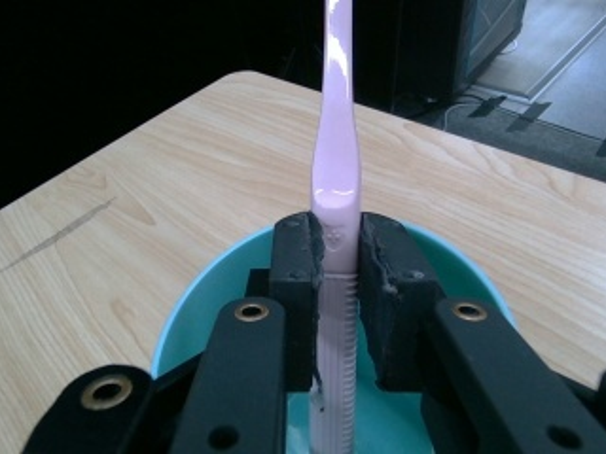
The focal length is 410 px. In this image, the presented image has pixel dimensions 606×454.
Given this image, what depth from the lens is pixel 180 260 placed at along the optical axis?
26.2cm

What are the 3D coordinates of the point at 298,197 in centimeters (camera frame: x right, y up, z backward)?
(-0.3, 2.0, -28.7)

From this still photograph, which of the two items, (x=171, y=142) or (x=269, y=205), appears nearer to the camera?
(x=269, y=205)

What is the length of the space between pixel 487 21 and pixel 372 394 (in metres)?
1.618

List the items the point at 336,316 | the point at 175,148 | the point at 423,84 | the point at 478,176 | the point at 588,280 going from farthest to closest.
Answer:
the point at 423,84
the point at 175,148
the point at 478,176
the point at 588,280
the point at 336,316

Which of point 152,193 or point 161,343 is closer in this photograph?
point 161,343

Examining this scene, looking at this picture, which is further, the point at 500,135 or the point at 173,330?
the point at 500,135

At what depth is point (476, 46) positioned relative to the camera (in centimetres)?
142.9

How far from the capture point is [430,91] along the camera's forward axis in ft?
4.674

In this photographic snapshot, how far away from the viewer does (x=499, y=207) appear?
25.5 centimetres

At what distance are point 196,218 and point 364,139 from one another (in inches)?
5.60

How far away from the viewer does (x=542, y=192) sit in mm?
259

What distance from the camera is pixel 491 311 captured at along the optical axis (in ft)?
0.232

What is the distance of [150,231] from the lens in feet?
0.935

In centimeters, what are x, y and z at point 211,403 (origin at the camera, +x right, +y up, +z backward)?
(-1.2, -2.2, -5.2)

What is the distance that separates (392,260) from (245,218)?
8.19 inches

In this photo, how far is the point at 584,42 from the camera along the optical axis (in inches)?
64.45

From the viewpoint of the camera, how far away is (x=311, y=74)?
1346mm

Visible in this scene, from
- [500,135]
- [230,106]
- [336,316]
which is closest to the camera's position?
[336,316]

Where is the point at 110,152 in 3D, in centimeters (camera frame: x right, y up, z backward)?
(-17.1, 6.7, -36.4)

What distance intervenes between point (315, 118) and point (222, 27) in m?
0.692

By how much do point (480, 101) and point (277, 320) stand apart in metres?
1.592

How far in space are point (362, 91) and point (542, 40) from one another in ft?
3.022
